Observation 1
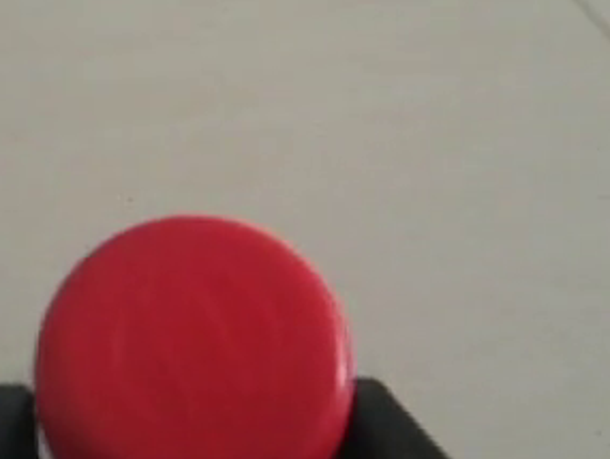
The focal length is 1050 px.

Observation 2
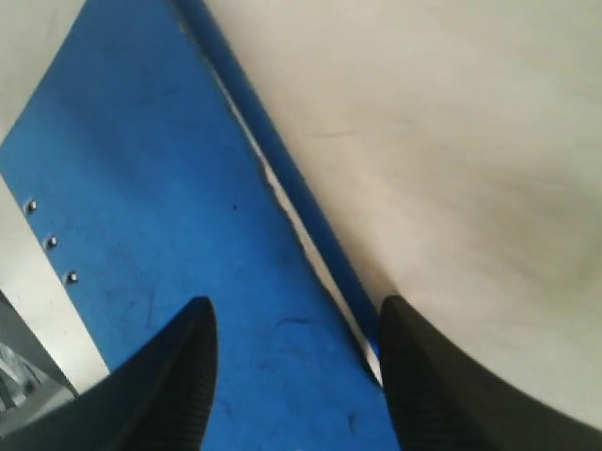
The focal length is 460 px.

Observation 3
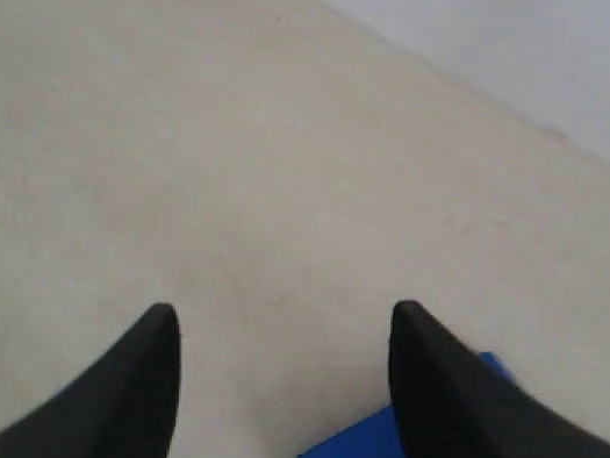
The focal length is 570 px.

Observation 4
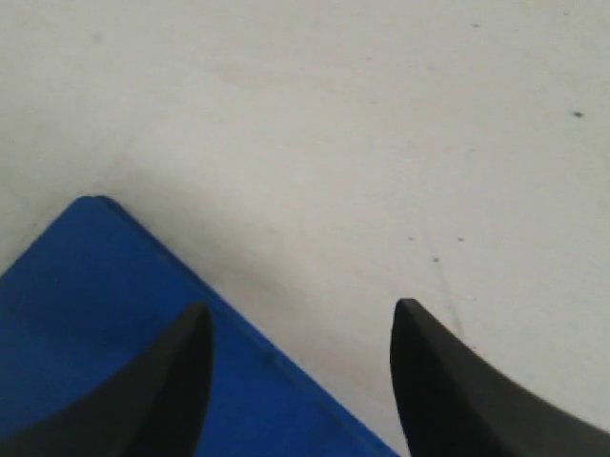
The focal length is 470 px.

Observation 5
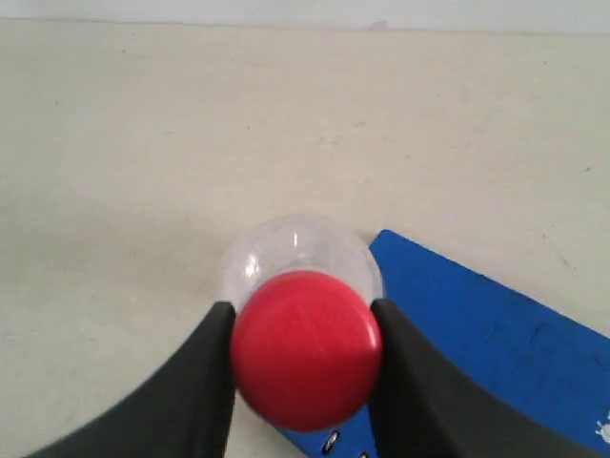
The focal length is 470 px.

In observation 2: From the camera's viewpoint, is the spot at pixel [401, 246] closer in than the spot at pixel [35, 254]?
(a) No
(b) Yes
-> b
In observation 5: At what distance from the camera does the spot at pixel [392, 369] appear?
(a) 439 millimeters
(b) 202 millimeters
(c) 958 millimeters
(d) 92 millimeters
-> d
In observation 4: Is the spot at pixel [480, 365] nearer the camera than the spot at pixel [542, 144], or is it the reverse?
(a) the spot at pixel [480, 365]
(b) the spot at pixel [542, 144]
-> a
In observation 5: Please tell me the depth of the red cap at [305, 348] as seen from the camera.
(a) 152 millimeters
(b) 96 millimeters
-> b
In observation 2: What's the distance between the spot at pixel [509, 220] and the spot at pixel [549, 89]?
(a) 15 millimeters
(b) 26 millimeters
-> b
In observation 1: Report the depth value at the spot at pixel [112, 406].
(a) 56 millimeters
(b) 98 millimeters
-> b
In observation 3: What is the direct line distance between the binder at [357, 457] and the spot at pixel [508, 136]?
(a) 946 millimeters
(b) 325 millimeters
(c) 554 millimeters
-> b
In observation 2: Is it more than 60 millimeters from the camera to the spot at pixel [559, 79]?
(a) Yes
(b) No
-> a
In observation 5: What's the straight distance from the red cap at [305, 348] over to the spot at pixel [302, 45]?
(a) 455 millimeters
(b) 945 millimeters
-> a
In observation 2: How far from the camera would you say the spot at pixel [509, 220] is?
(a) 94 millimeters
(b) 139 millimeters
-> a
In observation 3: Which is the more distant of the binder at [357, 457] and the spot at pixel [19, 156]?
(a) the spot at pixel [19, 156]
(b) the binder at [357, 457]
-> a
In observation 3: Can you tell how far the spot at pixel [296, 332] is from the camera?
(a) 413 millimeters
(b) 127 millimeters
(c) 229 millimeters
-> a
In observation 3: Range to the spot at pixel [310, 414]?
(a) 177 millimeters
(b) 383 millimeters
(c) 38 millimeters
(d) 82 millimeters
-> b
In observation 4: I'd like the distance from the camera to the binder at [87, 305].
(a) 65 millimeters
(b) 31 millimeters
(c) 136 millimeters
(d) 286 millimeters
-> c
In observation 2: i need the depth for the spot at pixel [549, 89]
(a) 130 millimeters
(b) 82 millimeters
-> b
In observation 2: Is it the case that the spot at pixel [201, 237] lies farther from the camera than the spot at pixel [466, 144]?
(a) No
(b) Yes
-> b
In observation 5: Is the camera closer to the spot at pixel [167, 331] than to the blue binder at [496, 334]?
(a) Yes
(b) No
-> b
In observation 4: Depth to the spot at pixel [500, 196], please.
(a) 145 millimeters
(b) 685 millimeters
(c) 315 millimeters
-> a
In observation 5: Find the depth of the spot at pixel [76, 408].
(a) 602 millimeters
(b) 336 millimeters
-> b
